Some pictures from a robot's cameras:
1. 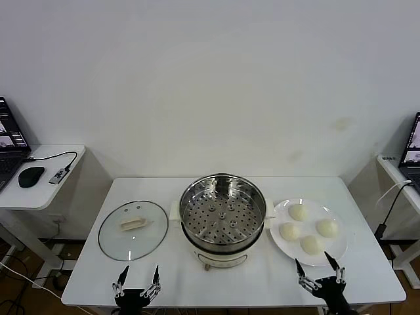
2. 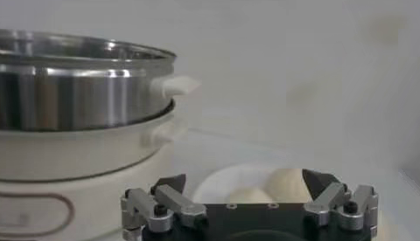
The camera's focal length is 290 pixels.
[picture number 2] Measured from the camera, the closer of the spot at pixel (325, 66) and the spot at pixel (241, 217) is the spot at pixel (241, 217).
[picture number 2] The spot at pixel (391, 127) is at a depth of 64 cm.
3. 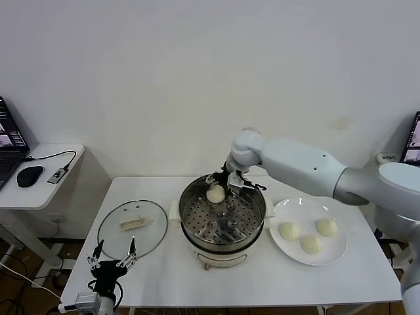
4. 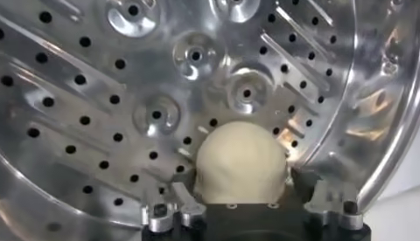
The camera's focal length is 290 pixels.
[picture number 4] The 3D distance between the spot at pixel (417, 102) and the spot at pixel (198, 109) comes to 16 cm.
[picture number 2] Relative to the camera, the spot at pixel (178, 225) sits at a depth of 15 cm.
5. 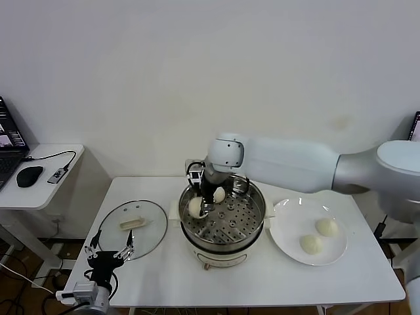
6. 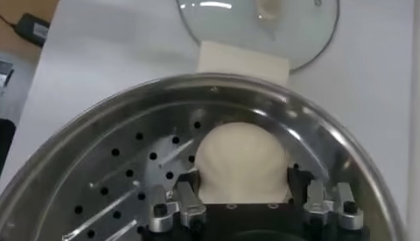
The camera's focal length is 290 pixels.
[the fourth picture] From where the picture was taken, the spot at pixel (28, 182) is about 20 cm away.
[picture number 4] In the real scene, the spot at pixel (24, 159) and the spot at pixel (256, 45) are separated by 18 cm, point to point.
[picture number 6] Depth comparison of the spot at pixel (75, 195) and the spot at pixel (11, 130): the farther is the spot at pixel (11, 130).
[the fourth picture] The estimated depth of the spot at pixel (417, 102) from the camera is 19 cm.
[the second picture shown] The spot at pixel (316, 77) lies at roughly 66 cm from the camera.
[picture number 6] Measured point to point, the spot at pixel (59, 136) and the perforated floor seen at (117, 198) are 9 cm apart.
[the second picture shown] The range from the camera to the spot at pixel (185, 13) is 70 cm.
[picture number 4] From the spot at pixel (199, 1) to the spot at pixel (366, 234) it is 17 cm.
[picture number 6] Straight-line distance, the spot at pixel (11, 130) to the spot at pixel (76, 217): 76 cm.
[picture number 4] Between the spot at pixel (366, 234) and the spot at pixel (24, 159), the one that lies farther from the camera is the spot at pixel (24, 159).
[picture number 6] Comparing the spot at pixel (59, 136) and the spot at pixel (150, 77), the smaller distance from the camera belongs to the spot at pixel (59, 136).
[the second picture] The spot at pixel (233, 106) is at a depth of 72 cm.
